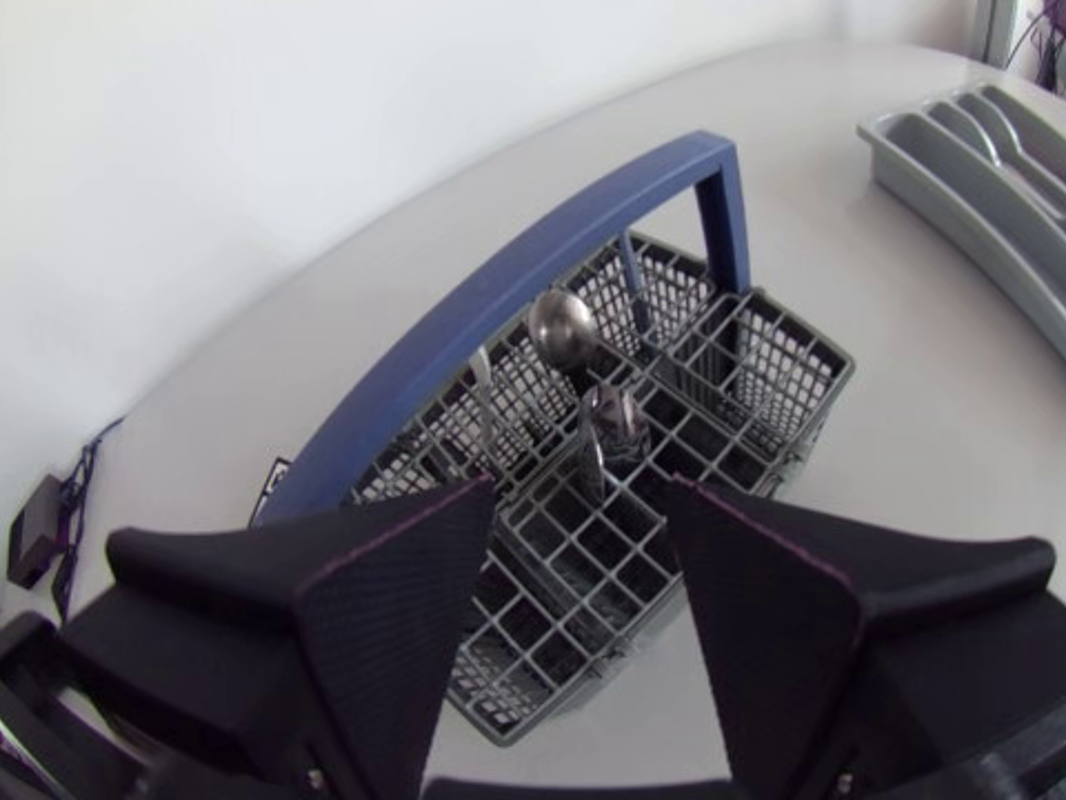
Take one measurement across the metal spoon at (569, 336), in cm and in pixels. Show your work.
True size: about 2.7 cm
Edge pixels: (545, 361), (589, 317)
Apparent size = sqrt((589 - 545)^2 + (361 - 317)^2) = 62 px
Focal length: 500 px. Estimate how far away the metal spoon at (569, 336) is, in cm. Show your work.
Distance = focal length * true size / apparent size = 500 * 2.7 / 62 = 21.8 cm
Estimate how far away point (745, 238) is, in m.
0.20
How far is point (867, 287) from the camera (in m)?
0.35
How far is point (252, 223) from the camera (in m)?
0.48
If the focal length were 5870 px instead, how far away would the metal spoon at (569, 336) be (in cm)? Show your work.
Distance = focal length * true size / apparent size = 5870 * 2.7 / 62 = 255.6 cm
